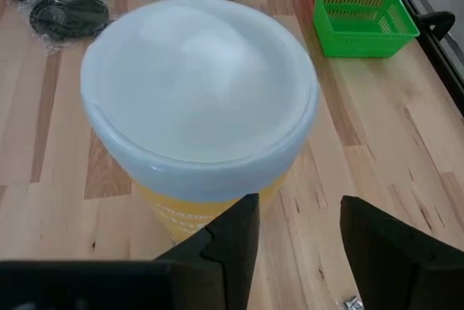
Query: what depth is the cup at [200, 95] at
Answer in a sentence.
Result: Looking through the camera, the cup is about 12.1 centimetres away.
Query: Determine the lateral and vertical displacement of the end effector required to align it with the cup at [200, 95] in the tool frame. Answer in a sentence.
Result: The sideways and vertical offset from the gripper's axis to the cup at [200, 95] is 4.3 centimetres to the left and 3.8 centimetres up.
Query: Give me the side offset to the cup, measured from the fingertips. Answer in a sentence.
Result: The left/right displacement of the cup relative to the tool tip is 4.3 centimetres to the left.
